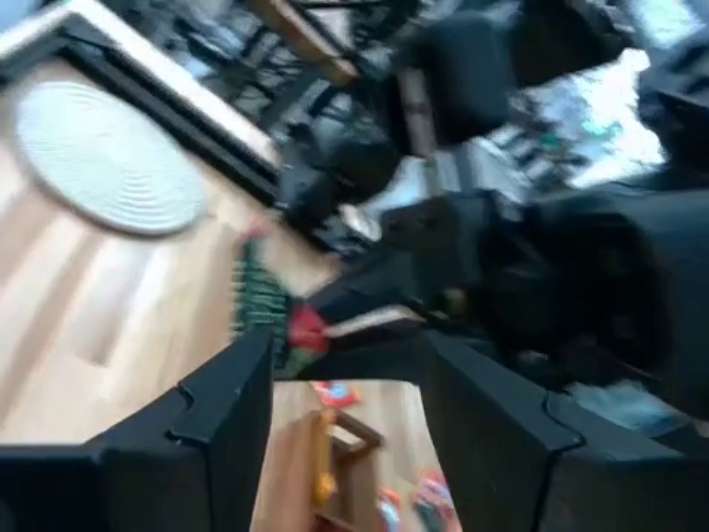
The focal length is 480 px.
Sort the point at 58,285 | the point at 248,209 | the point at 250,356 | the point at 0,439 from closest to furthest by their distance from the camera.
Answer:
1. the point at 250,356
2. the point at 0,439
3. the point at 58,285
4. the point at 248,209

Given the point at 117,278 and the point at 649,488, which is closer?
the point at 649,488

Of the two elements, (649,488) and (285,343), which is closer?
(649,488)

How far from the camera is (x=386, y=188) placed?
639 mm

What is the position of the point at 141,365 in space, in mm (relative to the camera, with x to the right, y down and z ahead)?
(-167, 78, 359)

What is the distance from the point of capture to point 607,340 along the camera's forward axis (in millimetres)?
158

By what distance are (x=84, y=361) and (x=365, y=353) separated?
261mm

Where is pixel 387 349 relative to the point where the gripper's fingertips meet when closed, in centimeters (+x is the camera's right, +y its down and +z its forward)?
(1.1, 0.8, 5.3)

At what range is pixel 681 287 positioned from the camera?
0.416ft

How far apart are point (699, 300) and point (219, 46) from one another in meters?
2.267

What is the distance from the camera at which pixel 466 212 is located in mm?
164

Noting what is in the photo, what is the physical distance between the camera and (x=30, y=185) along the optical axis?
14.85 inches

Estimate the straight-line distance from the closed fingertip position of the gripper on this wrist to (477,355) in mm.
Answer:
28

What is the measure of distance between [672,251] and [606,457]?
90 millimetres

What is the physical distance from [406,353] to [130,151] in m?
0.438

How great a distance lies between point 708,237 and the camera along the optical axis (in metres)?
0.128

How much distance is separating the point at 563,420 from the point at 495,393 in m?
0.011

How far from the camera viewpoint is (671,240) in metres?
0.130

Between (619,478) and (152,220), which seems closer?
(619,478)

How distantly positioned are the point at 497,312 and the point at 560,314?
0.81 inches

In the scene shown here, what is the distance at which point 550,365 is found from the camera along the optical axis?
0.174 m

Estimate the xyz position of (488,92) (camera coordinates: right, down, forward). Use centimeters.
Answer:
(4.3, -5.7, 16.1)

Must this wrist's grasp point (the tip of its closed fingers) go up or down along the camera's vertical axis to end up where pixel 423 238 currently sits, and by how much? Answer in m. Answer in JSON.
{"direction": "up", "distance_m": 0.029}

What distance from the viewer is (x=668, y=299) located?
127 millimetres

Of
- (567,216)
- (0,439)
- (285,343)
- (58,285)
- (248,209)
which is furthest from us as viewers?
(248,209)

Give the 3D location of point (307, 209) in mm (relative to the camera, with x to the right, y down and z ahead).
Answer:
(-66, -79, 660)

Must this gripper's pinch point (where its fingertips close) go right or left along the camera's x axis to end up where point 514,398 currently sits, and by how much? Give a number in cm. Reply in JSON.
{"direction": "right", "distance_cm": 2.4}
